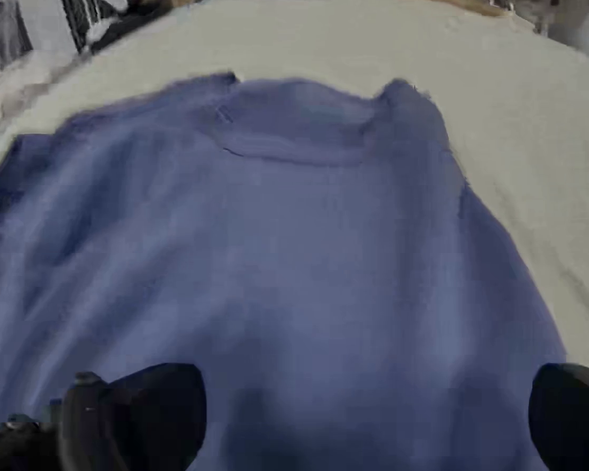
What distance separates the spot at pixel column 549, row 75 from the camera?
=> 0.268 meters
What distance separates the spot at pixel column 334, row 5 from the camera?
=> 0.378 meters
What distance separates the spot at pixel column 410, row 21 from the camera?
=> 0.343 meters
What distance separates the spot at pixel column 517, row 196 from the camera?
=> 0.149 meters
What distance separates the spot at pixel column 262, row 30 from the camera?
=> 0.309 meters
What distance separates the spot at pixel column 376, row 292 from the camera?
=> 0.141 meters
